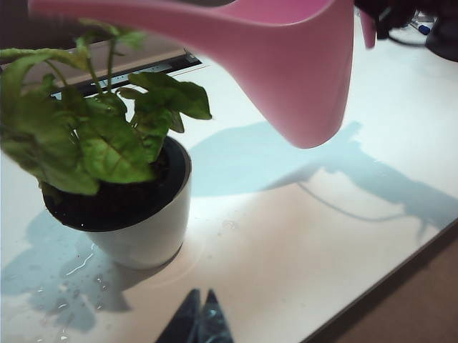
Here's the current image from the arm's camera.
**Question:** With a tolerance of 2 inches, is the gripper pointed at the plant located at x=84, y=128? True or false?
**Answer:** False.

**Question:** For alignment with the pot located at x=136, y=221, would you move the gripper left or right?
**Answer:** Left!

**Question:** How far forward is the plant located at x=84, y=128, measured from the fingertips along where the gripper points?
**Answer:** The plant located at x=84, y=128: 14.9 centimetres.

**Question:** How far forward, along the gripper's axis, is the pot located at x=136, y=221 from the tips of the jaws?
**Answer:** 16.0 centimetres in the pointing direction.

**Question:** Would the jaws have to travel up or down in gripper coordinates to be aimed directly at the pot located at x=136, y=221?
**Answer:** It's down in the gripper's frame.

